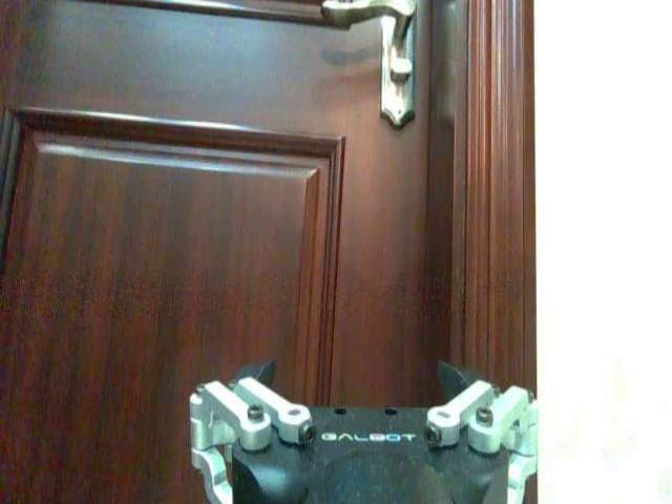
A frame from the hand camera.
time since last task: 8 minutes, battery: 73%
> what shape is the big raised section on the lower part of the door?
it looks rectangular.
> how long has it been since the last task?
8 minutes
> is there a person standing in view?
no, there's nobody in view.
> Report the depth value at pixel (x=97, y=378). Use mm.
398 mm
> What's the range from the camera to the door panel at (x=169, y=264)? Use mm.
412 mm
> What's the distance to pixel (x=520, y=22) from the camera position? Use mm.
351 mm
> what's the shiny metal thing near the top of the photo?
it's a door handle on a long metal plate.
